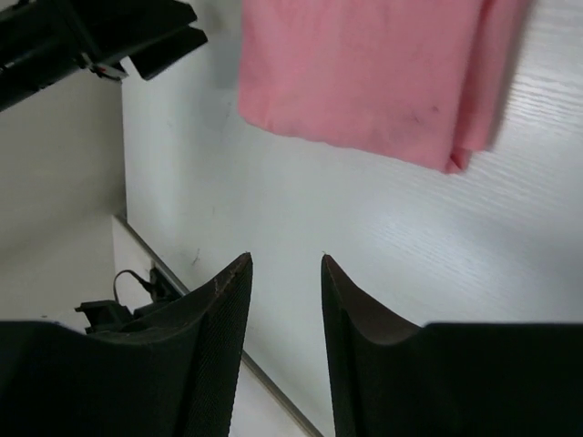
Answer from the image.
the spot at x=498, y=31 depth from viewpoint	19.3 centimetres
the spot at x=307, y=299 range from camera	36.2 centimetres
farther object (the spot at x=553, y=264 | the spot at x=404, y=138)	the spot at x=404, y=138
